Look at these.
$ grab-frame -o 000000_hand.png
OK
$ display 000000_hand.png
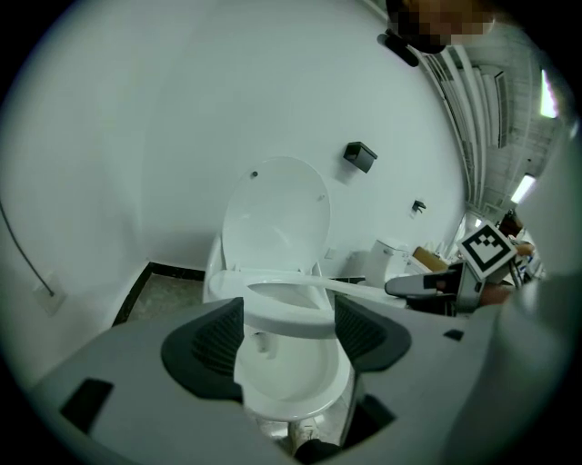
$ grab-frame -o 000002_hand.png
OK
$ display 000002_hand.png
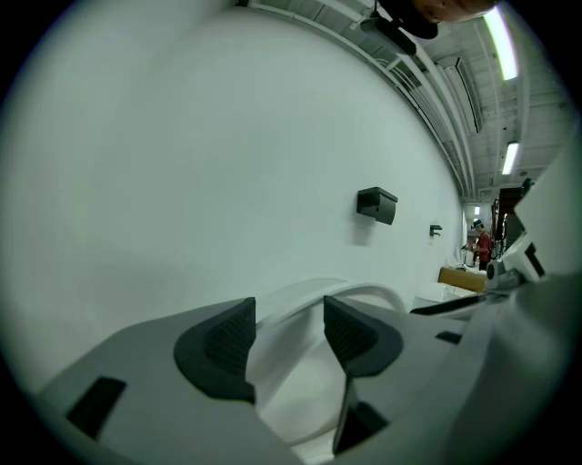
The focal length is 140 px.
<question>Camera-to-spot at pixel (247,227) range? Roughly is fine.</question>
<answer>Depth: 401mm.</answer>
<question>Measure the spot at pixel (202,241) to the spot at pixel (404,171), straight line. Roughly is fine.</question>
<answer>approx 1200mm</answer>
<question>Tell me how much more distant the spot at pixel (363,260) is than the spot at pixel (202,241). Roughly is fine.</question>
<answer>231mm.</answer>
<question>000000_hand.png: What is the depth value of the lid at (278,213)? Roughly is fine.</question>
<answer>The depth is 445mm.</answer>
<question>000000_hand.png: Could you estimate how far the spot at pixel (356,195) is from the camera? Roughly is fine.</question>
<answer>The depth is 894mm.</answer>
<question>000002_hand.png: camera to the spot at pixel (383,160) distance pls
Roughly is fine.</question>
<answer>Its depth is about 640mm.</answer>
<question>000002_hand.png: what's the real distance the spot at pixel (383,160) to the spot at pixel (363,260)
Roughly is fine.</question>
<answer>Estimated: 577mm.</answer>
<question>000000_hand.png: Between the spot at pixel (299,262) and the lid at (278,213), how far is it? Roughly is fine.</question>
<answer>Roughly 204mm.</answer>
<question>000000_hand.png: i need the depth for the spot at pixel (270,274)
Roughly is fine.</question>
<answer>About 442mm from the camera.</answer>
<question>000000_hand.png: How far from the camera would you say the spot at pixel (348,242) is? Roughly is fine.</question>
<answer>1072mm from the camera.</answer>
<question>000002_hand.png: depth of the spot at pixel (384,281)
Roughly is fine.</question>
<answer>That's 669mm.</answer>
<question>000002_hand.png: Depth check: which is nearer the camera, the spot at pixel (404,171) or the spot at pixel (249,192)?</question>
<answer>That's the spot at pixel (249,192).</answer>
